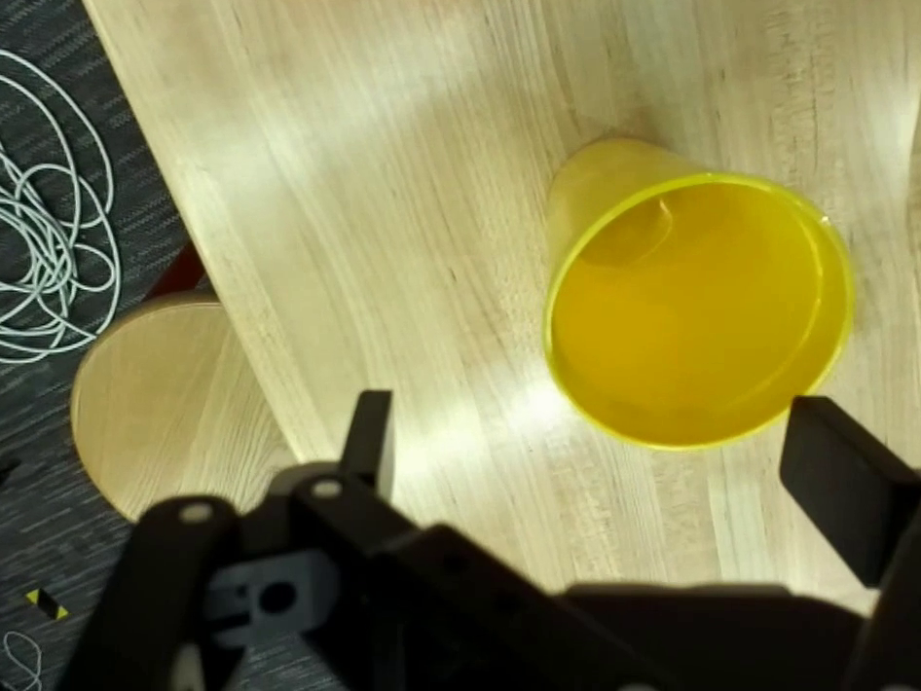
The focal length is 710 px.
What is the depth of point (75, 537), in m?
1.68
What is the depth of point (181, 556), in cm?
9.6
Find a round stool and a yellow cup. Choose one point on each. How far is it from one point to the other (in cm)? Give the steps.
Round stool: at (171, 419), depth ≈ 74.2 cm
Yellow cup: at (699, 300), depth ≈ 27.3 cm
Difference in the image plane ≈ 40.3 cm
Depth difference = 74.2 - 27.3 = 46.9 cm
Straight-line distance = √(difference in the image plane² + depth difference²) = √(40.3² + 46.9²) = 61.8 cm
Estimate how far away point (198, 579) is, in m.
0.09
